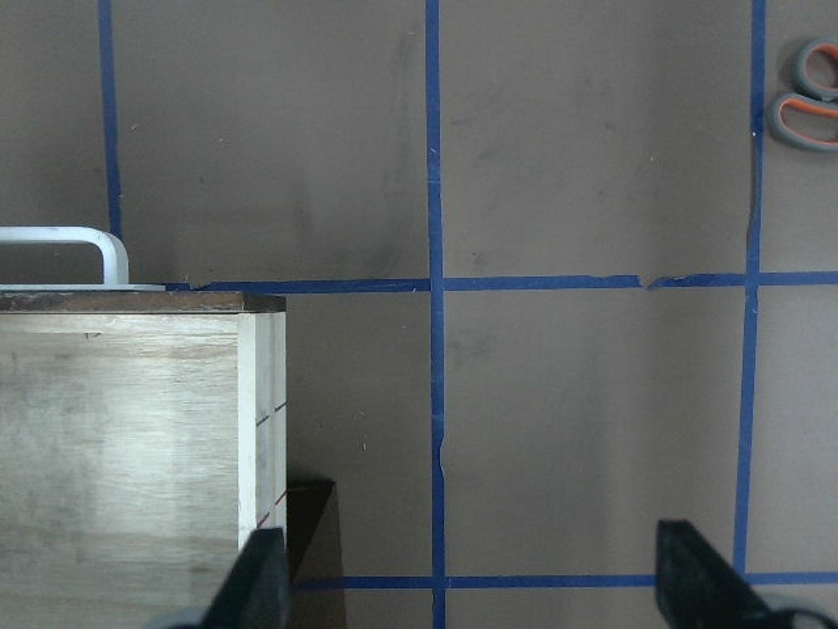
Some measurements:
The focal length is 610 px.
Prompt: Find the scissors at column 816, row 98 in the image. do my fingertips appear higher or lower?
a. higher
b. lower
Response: b. lower

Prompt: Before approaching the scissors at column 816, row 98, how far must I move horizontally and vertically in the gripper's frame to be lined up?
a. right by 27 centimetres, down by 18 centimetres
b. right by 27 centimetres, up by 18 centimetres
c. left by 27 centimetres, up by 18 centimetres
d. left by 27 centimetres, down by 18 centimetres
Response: b. right by 27 centimetres, up by 18 centimetres

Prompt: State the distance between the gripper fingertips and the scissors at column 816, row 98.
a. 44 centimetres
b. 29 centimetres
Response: a. 44 centimetres

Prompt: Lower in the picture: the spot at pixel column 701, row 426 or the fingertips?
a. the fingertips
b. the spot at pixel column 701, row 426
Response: a. the fingertips

